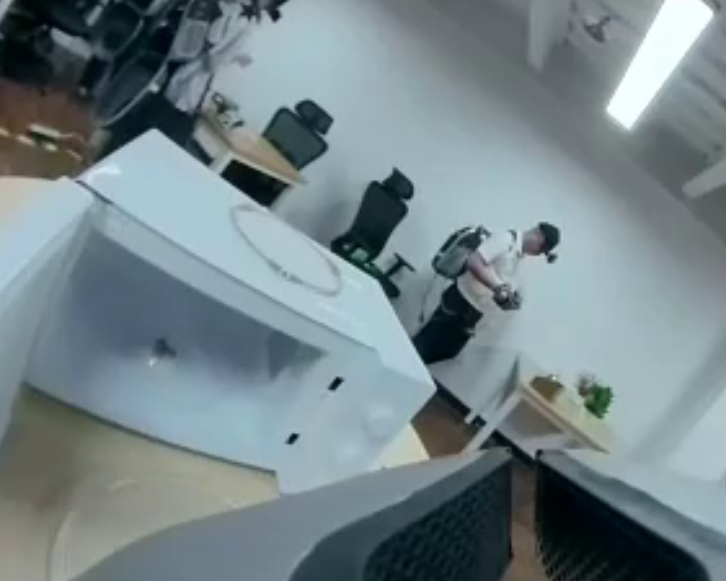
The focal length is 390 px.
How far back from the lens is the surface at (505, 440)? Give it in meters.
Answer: 2.91 meters.
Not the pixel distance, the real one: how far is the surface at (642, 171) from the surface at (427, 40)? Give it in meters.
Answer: 2.26 meters.
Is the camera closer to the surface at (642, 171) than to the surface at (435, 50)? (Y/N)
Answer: Y.
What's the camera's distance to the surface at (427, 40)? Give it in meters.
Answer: 3.17 meters.
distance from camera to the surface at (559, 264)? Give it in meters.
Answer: 2.82 meters.
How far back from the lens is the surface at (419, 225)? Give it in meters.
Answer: 3.23 meters.
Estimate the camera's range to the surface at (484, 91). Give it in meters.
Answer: 3.00 meters.
